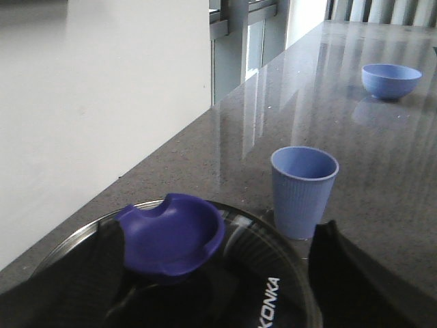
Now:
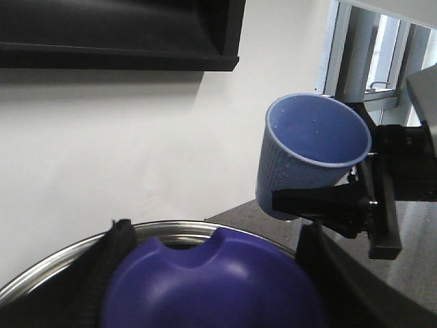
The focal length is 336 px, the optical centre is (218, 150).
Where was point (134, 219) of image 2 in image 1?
[26, 206]
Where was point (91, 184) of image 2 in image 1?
out of view
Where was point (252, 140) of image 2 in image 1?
[154, 72]
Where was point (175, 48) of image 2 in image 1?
out of view
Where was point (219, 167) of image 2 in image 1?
[122, 112]
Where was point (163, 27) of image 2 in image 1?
out of view
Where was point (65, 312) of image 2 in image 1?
on the gripper
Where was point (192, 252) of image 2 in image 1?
on the gripper
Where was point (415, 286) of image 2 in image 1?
[347, 189]
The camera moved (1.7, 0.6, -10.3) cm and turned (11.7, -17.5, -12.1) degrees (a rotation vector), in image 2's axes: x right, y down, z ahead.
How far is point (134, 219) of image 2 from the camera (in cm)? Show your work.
Same point in image 1: (26, 206)
Lens distortion: small
Without the rotation = (26, 206) rotated by (-11.7, 17.5, 12.1) degrees = (126, 240)
Shift in y = 240 - 219 = 21 px
Pixels from centre = 240 - 150 = 90 px
Depth = (focal length * move down - pixels from centre * move ahead) / shift = (336 * 0.6 - 90 * (-10.3)) / 21 = (201.6 - (-927)) / 21 = 1128.6 / 21 = 53.7 cm
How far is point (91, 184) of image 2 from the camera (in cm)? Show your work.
Same point in image 1: out of view, so can't triangulate
Estimated depth ≈ 47.3 cm
